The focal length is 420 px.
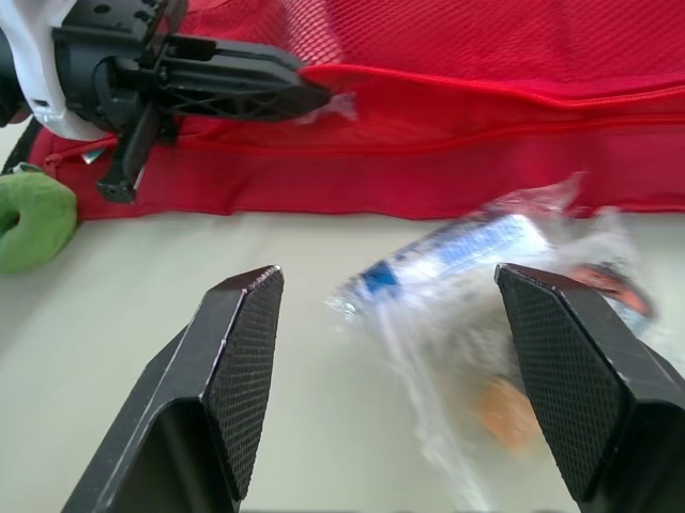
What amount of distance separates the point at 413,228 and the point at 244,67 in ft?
0.352

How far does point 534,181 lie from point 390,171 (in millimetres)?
64

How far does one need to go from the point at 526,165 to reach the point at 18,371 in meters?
0.283

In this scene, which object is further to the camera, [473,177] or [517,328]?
[473,177]

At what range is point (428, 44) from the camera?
21.7 cm

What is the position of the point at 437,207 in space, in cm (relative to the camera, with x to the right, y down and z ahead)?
(4.2, -2.2, 18.8)

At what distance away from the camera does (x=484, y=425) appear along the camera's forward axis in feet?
0.472

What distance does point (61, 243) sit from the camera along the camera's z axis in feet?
0.864

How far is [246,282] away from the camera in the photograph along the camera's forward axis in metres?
0.082

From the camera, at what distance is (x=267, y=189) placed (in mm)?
221

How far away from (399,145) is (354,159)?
23 mm

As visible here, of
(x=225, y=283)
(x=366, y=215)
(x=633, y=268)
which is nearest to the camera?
(x=225, y=283)

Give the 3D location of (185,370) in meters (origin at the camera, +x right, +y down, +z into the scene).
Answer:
(-0.024, 0.017, 0.062)

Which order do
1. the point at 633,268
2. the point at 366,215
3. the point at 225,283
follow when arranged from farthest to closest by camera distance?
the point at 366,215 → the point at 633,268 → the point at 225,283

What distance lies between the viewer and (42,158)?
279mm

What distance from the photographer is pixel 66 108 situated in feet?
0.627

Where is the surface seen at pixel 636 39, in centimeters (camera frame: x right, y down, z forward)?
(13.0, -9.6, 18.4)

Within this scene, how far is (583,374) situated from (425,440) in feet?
0.312

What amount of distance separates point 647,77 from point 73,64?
0.807ft

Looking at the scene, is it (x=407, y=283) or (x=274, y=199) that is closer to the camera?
(x=407, y=283)

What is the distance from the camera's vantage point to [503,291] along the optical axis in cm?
10.4

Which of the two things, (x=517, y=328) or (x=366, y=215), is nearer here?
(x=517, y=328)

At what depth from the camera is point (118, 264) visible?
24.2 centimetres
